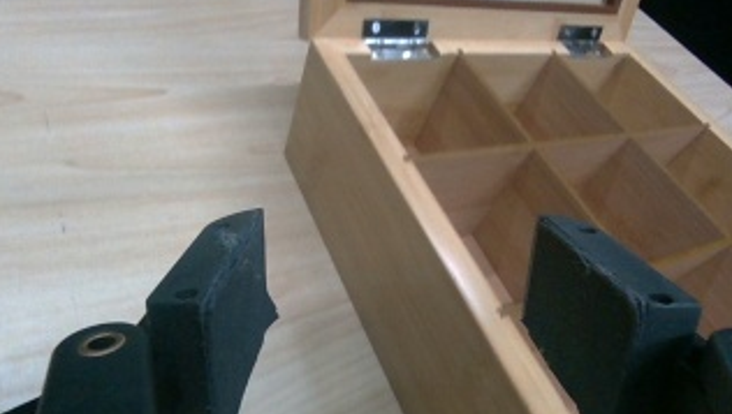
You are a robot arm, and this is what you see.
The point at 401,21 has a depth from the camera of 25.2 centimeters.
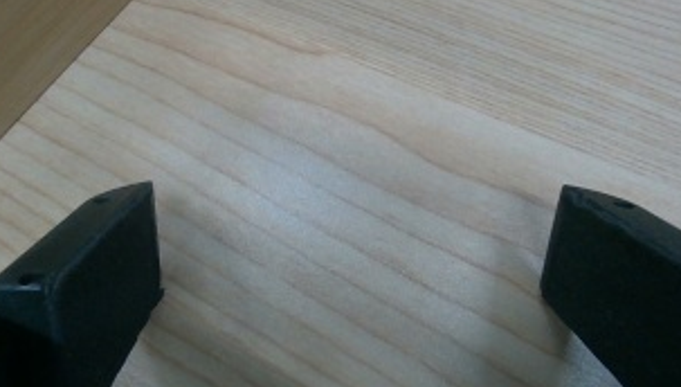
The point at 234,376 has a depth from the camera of 12.9 centimeters.
